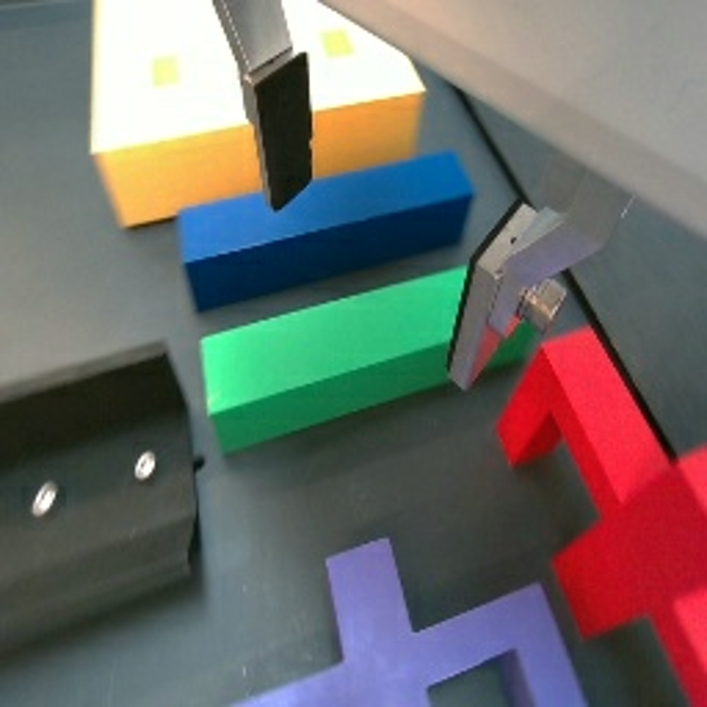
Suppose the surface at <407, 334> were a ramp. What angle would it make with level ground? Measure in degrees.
0°
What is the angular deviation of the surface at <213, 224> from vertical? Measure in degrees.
90°
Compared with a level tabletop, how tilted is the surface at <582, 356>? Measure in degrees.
0°
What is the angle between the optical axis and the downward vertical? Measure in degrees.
34°
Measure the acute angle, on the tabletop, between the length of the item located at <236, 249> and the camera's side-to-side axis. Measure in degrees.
18°
